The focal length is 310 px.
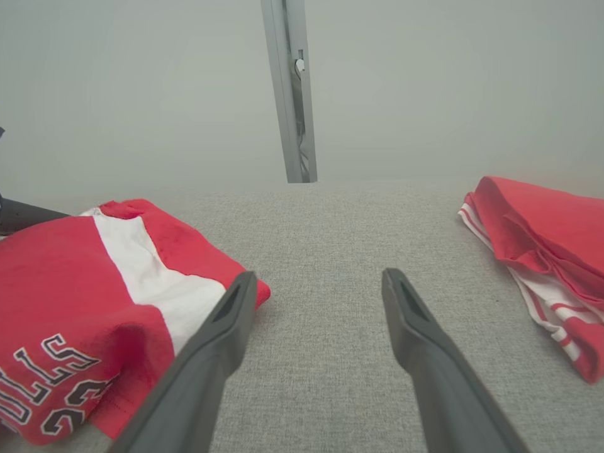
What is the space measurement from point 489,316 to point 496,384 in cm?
4.7

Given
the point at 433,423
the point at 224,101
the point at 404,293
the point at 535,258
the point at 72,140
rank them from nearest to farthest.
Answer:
1. the point at 433,423
2. the point at 404,293
3. the point at 535,258
4. the point at 224,101
5. the point at 72,140

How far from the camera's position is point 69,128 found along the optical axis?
2.336 ft

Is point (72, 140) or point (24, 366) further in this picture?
point (72, 140)

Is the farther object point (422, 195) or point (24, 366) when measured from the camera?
point (422, 195)

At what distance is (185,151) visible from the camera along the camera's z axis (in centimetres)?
71.0

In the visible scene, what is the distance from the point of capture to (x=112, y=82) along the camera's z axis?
65.5 cm

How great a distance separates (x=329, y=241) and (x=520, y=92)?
21.62 inches

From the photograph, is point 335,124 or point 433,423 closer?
point 433,423

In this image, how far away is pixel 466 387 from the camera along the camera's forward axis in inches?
2.36

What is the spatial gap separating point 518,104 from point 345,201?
0.473m

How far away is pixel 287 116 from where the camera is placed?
655mm

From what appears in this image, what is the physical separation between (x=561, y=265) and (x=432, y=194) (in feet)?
0.578

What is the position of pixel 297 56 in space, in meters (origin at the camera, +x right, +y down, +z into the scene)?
(-0.007, -0.316, 0.605)

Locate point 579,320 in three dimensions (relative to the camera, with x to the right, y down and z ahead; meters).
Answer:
(0.145, 0.049, 0.150)

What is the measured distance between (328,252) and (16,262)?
0.666ft

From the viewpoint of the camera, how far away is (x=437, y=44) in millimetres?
555

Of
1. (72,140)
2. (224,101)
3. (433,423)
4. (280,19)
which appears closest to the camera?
(433,423)

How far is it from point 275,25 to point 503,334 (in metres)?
0.610

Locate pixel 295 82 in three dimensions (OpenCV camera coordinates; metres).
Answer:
(-0.012, -0.280, 0.627)

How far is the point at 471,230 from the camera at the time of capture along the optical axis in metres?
0.262

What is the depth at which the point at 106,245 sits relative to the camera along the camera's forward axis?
0.714 ft

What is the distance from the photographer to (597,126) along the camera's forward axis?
1.870 ft
